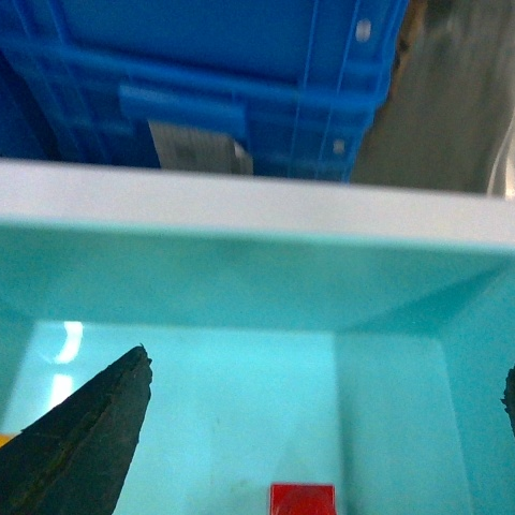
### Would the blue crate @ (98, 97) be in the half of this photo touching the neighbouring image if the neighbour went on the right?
No

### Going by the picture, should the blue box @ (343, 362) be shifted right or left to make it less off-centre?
Left

